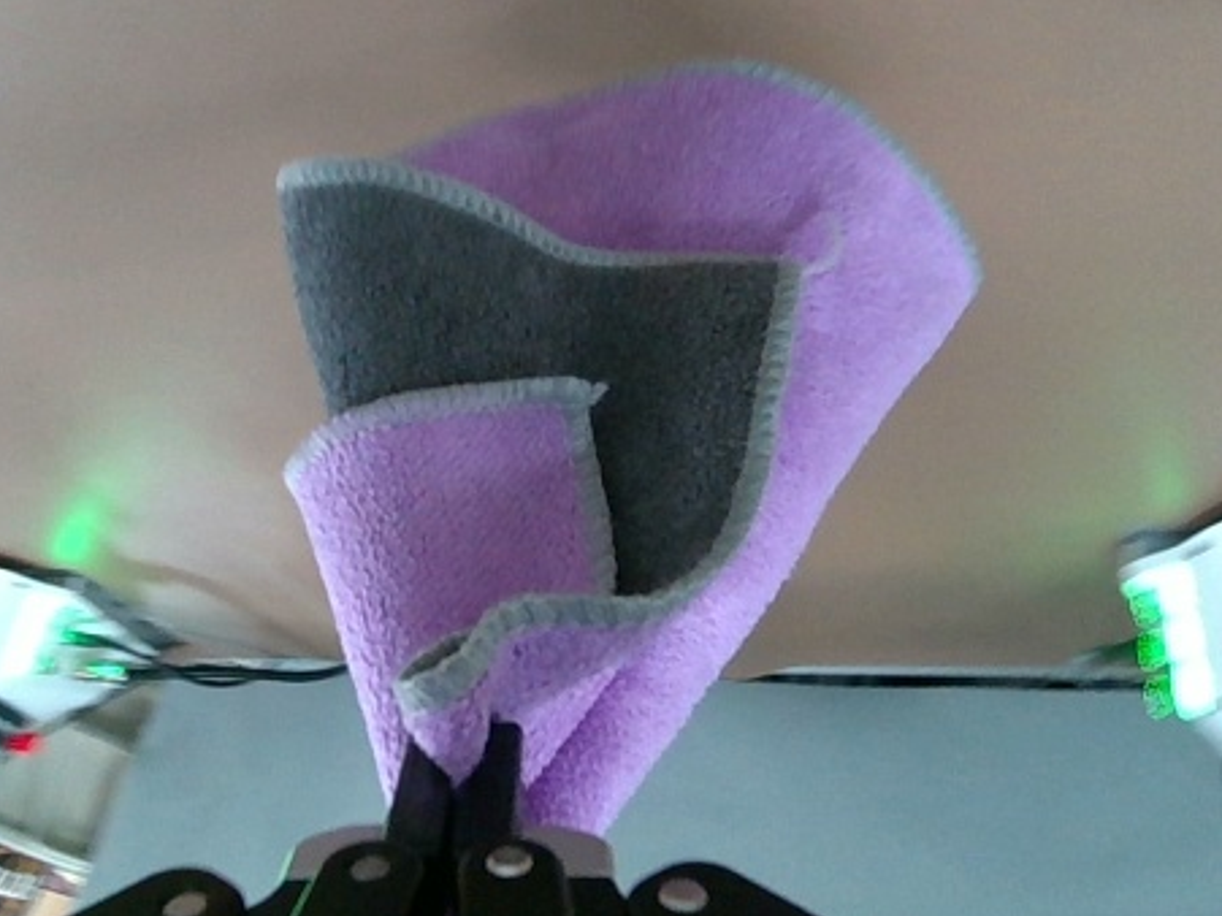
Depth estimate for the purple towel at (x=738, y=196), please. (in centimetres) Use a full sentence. In this image, the depth of the purple towel at (x=738, y=196) is roughly 19.4cm.
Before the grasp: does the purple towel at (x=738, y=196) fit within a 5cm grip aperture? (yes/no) no
